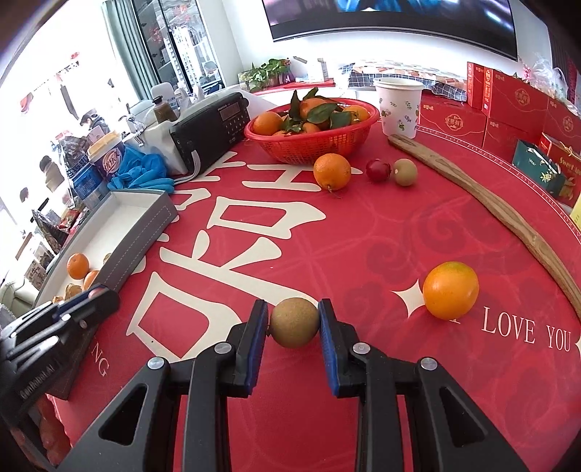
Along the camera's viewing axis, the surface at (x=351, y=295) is 5 inches out.
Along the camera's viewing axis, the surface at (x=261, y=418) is 4 inches out.
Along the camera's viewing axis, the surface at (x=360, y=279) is 6 inches out.
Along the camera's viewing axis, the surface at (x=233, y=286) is 6 inches out.
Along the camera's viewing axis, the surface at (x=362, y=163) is 9 inches out.
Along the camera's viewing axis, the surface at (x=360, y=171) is 9 inches out.
